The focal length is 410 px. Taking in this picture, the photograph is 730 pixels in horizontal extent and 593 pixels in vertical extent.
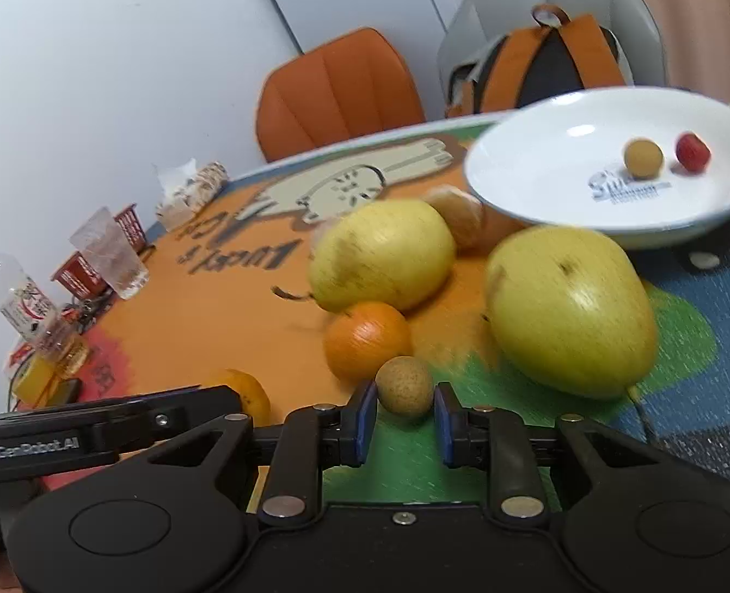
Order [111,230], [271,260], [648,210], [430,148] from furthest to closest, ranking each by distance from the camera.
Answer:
1. [111,230]
2. [430,148]
3. [271,260]
4. [648,210]

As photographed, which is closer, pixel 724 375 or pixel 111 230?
pixel 724 375

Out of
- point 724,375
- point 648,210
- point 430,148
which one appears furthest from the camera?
point 430,148

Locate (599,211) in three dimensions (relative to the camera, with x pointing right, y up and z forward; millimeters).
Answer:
(140, 51, 212)

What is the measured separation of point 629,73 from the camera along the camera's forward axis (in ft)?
1.546

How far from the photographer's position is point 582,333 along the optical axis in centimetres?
11.8

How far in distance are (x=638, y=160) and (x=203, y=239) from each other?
529 mm

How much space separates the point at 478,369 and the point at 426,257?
0.205ft

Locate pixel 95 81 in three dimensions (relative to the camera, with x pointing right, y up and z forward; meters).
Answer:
(-0.665, 0.507, 0.717)

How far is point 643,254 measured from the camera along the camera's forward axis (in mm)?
182

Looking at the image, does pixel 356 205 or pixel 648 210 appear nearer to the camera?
pixel 648 210

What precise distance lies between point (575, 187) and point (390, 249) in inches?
5.60

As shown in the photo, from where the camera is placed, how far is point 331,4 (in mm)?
955

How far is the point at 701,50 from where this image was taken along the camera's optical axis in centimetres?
77.7

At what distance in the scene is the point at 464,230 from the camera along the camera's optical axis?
224 millimetres

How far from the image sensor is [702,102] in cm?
19.2

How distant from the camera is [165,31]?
0.821 meters

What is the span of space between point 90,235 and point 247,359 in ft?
1.249

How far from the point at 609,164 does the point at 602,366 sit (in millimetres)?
199

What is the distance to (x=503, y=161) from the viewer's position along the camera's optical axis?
266 mm

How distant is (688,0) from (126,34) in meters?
1.629

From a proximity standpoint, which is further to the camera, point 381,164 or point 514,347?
point 381,164

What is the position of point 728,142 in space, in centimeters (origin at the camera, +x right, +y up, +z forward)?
(23.0, 10.0, 16.8)
